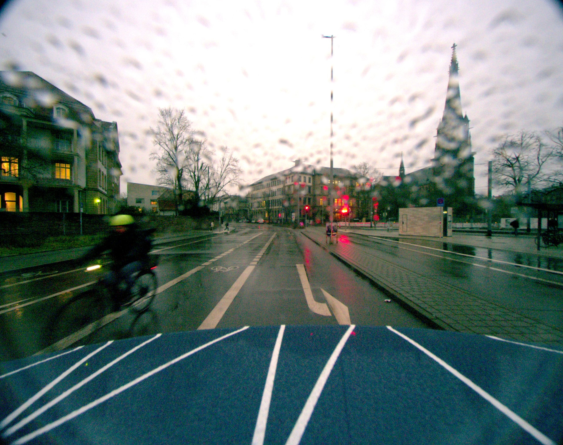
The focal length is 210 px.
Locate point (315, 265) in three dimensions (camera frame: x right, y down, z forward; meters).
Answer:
(1.28, 1.59, 7.68)

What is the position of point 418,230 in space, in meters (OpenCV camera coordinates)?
(13.20, 0.79, 19.71)

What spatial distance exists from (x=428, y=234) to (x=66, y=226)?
3529cm

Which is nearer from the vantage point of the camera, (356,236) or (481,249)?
(481,249)

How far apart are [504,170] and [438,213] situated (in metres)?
38.5

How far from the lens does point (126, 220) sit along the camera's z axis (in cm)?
2455

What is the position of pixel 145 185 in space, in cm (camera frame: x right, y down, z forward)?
(-5131, -1384, 7840)

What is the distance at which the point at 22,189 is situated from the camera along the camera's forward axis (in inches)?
1087

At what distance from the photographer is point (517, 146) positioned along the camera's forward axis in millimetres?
40502

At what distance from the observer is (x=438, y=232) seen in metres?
18.4

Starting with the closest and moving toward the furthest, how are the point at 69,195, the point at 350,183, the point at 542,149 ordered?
the point at 69,195
the point at 542,149
the point at 350,183

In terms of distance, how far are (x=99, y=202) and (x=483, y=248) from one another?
44928 mm

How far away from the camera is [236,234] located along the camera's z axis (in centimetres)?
2622

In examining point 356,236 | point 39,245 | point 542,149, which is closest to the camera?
point 39,245

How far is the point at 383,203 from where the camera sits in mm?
65662

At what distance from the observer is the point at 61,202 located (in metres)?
30.0

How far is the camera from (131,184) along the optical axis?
250 ft

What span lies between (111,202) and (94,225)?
2382cm

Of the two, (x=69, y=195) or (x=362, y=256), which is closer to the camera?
(x=362, y=256)

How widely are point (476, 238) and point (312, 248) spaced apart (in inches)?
660

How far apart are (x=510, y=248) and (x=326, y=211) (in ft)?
187

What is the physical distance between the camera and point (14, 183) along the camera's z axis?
25333 millimetres

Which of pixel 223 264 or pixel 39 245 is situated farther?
pixel 39 245
